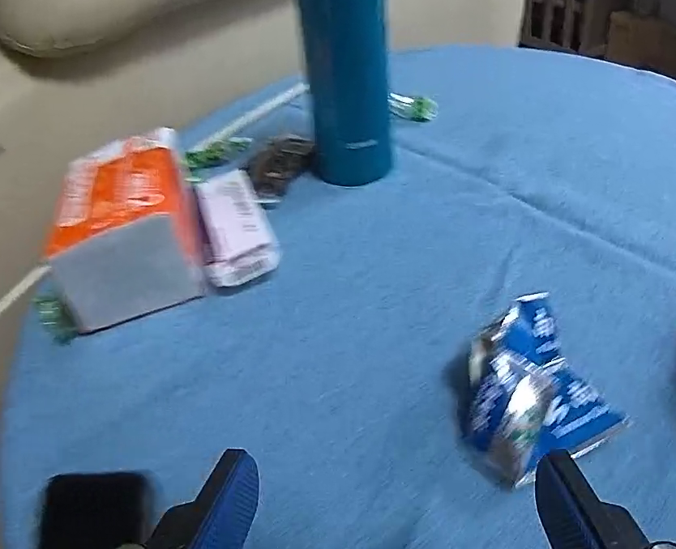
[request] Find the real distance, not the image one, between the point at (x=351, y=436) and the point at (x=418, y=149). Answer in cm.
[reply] 27.5
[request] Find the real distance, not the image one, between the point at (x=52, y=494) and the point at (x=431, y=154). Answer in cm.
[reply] 37.7
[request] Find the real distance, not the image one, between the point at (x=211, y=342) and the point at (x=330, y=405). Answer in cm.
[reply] 8.7
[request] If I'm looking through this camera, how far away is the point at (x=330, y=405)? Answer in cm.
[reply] 24.9
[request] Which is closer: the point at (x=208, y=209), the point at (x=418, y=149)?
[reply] point at (x=208, y=209)
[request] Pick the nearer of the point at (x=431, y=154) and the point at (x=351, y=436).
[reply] point at (x=351, y=436)
